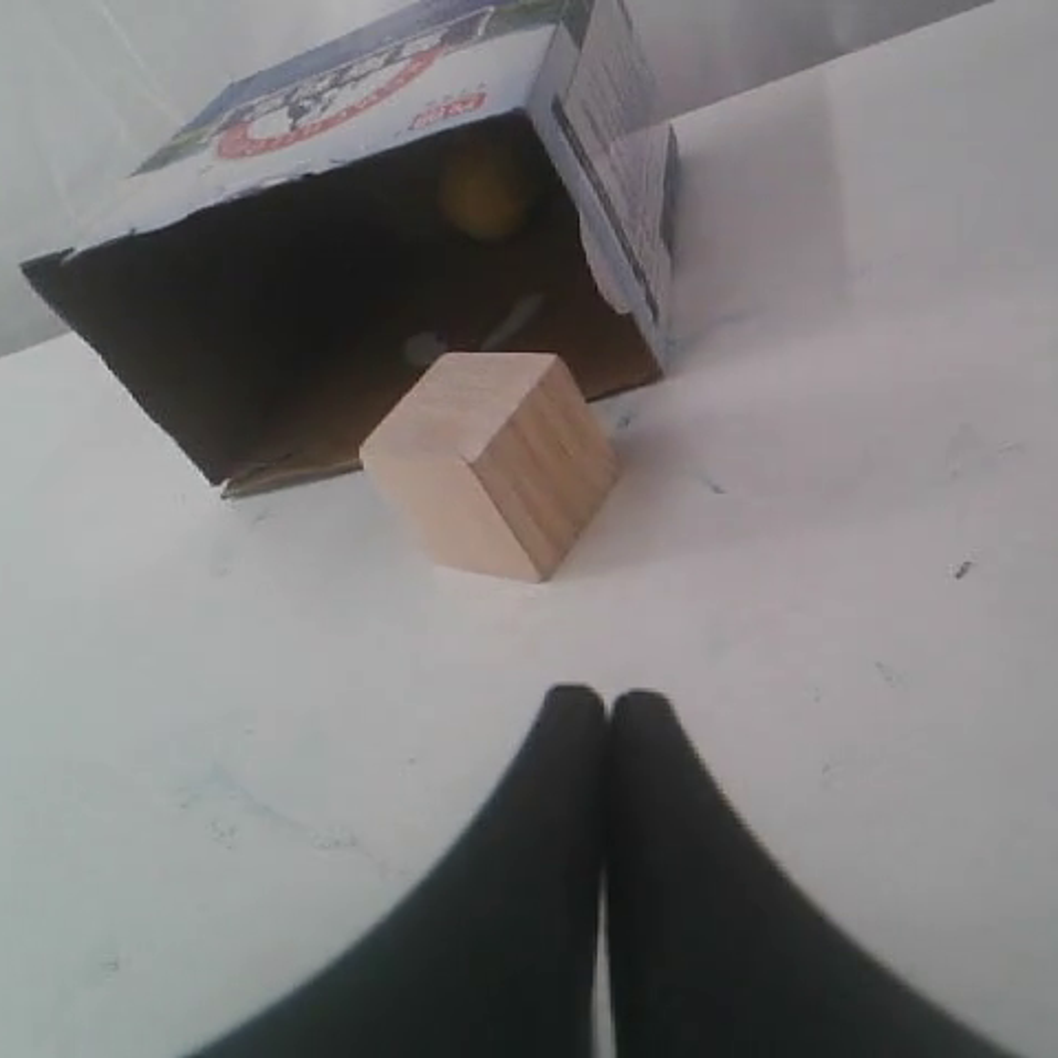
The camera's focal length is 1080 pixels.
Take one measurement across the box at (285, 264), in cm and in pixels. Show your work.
Real span ≈ 31.5 cm
Edges: (72, 327), (676, 151)
Apparent span = √((676 - 72)² + (327 - 151)²) = 629 px
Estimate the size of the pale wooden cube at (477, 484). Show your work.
Real span ≈ 8.7 cm
Edges: (424, 545), (572, 379)
Apparent span = √((572 - 424)² + (545 - 379)²) = 222 px
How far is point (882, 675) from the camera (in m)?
0.309
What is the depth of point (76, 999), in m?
0.337
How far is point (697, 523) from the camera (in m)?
0.388
